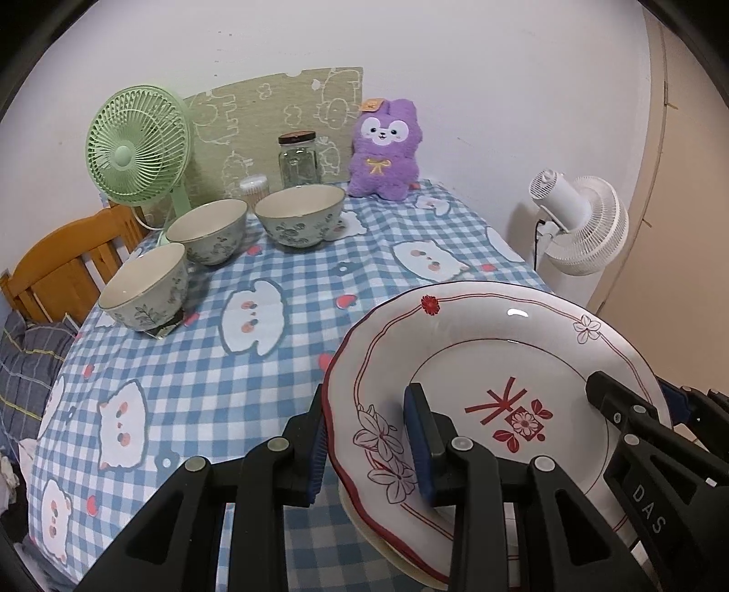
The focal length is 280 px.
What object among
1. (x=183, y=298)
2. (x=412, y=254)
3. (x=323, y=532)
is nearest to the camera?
(x=323, y=532)

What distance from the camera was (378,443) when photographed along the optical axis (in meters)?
0.097

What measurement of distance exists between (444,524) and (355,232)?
15.64 inches

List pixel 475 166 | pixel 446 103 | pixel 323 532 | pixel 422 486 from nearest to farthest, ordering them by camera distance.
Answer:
pixel 422 486
pixel 323 532
pixel 446 103
pixel 475 166

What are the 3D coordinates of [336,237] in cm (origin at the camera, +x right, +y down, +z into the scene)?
(-4.6, -11.9, 39.9)

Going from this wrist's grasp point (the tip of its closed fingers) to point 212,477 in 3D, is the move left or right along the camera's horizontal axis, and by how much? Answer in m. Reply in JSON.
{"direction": "left", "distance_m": 0.045}

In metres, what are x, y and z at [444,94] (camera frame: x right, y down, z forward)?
(0.169, -0.497, 0.457)

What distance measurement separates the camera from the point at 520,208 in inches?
27.36

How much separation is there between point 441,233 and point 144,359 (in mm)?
436

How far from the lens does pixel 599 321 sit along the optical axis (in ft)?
0.427

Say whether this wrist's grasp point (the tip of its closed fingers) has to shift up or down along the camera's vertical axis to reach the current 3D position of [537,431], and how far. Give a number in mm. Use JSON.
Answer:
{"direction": "down", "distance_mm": 22}

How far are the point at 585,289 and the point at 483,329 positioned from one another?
50.39 inches

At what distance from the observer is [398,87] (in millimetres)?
439

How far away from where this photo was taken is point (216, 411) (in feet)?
0.659

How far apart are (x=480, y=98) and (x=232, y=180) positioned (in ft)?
1.978

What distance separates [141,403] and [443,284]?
0.291m

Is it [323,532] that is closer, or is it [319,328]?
[323,532]

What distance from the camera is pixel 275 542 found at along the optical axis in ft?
0.141

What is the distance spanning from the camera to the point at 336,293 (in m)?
0.306

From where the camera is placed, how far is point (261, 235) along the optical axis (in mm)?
411

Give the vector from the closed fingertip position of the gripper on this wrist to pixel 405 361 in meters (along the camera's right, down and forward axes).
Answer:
(0.020, -0.013, 0.011)

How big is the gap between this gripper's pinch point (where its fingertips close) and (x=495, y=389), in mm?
69

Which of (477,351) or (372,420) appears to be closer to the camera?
(372,420)

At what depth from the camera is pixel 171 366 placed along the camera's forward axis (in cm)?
23.4

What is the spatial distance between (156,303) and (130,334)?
0.357 ft

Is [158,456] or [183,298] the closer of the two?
[158,456]

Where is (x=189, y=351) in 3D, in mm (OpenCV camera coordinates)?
(-186, 34, 248)
